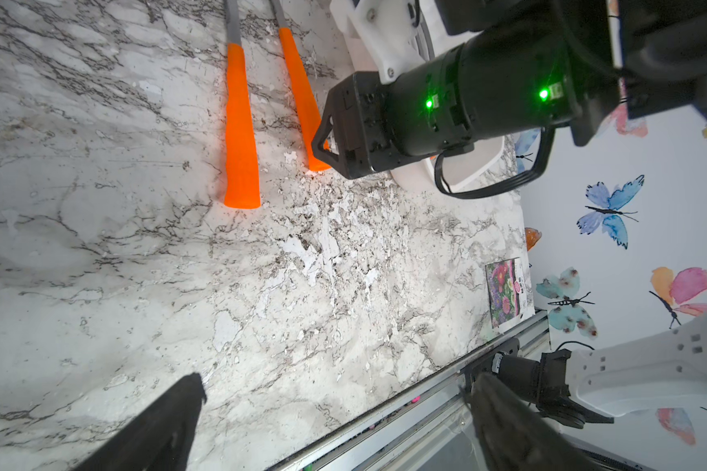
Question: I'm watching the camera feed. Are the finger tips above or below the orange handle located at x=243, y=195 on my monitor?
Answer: Below

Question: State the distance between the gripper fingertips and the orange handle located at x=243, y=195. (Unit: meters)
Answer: About 0.180 metres

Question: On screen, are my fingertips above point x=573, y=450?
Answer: Yes

